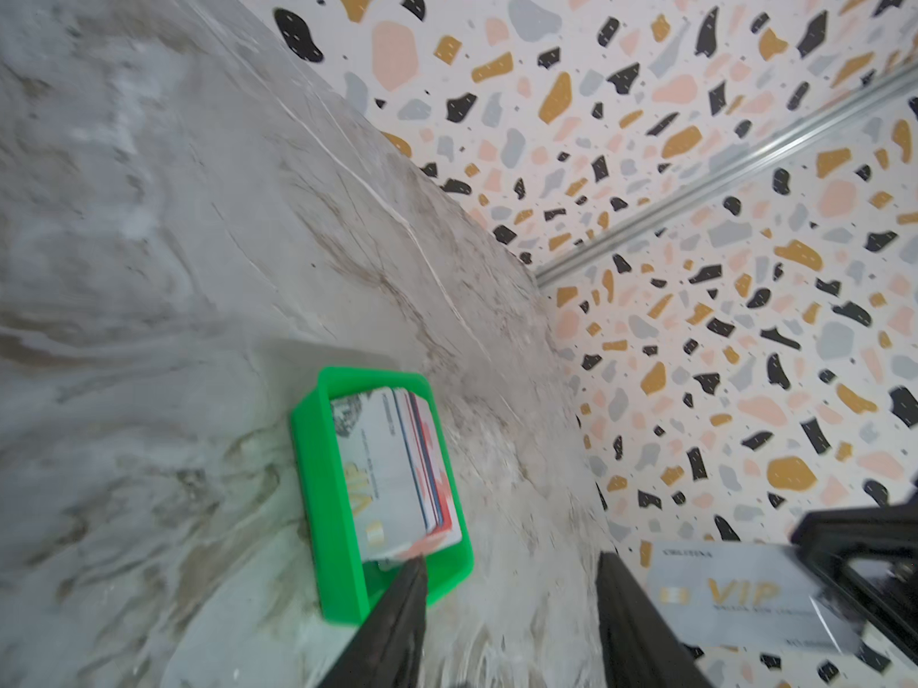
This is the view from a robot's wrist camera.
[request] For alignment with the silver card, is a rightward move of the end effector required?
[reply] yes
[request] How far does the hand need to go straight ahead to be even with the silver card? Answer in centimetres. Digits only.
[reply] 3.2
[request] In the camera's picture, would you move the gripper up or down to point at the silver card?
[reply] down
